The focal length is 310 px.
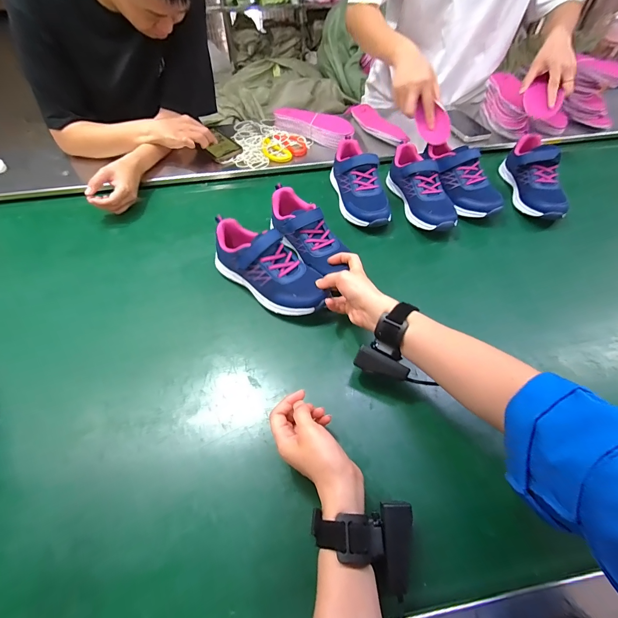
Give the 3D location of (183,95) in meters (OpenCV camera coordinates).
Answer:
(-0.318, -0.539, 0.788)

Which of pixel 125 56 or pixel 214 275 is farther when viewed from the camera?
pixel 125 56

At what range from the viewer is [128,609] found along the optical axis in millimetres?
305

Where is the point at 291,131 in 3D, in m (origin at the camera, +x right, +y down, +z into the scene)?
(-0.045, -0.454, 0.800)

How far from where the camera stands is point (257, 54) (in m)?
2.270

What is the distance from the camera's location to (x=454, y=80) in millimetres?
862

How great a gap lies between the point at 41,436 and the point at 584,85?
1341 millimetres

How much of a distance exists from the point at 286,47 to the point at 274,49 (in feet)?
0.360

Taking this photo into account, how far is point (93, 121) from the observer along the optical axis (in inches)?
27.11

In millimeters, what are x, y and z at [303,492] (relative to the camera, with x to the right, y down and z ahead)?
(-6, 214, 364)

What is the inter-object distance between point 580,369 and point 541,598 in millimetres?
294

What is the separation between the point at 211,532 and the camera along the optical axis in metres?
0.343

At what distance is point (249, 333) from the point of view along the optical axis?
0.494 meters

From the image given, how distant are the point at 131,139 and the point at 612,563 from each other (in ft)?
3.120

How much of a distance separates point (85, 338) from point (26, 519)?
0.766 feet

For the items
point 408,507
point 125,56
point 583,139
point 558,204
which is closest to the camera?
point 408,507

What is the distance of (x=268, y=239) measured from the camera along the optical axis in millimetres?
486

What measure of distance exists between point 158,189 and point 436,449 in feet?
2.444

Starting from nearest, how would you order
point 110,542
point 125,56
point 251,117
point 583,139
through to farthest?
point 110,542 → point 125,56 → point 583,139 → point 251,117

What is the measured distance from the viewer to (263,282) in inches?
19.37

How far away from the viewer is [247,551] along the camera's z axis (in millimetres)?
334

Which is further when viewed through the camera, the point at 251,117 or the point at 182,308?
the point at 251,117

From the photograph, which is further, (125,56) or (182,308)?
(125,56)
